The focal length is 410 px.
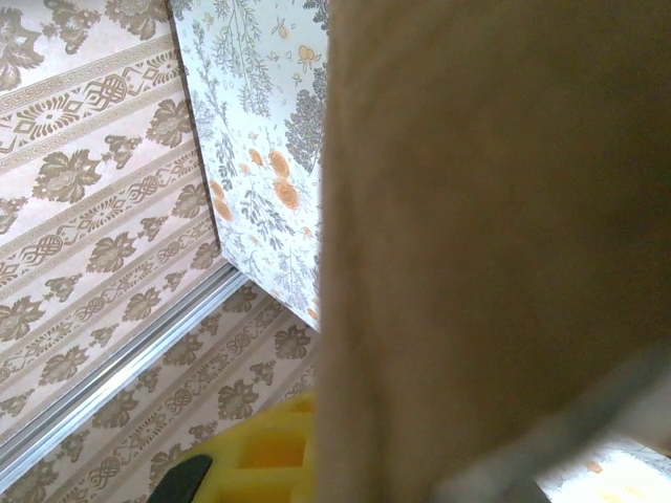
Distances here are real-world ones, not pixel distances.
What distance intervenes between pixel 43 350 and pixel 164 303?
7.61 inches

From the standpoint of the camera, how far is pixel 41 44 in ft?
1.15

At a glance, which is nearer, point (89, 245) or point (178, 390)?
point (89, 245)

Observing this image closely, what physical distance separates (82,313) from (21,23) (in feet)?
1.23

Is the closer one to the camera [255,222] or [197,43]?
[197,43]

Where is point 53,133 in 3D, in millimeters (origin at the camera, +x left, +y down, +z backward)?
(281, -116, -400)

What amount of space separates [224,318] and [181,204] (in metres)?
0.25

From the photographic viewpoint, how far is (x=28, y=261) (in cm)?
45.6

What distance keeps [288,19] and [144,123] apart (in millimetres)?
245

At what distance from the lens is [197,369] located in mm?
705

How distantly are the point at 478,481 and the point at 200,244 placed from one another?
0.70 m

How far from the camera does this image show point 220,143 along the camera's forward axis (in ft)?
1.66

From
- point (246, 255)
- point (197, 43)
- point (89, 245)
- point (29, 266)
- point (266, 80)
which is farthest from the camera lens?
point (246, 255)

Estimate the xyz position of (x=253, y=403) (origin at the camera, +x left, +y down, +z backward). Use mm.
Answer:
(143, 255, -682)

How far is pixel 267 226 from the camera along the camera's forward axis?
563mm

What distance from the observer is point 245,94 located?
0.42 metres

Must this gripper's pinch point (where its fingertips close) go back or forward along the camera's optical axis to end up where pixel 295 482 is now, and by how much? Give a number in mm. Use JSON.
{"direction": "back", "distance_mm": 35}

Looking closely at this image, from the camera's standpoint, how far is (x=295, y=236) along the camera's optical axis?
530 mm

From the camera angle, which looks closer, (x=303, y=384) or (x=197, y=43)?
(x=197, y=43)

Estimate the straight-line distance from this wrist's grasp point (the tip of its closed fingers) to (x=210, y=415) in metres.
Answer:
0.65

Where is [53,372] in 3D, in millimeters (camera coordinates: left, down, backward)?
(411, 175, -585)

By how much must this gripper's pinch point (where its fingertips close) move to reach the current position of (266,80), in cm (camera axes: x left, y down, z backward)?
(6.8, -19.6, -28.8)

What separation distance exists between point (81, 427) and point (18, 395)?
116 mm

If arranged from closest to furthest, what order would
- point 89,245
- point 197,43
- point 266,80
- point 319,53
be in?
point 319,53 < point 266,80 < point 197,43 < point 89,245

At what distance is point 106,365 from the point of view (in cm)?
66.0

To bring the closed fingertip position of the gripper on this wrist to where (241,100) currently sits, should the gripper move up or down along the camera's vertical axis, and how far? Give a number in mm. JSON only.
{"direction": "up", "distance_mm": 193}

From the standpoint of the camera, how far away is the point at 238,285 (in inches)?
31.63
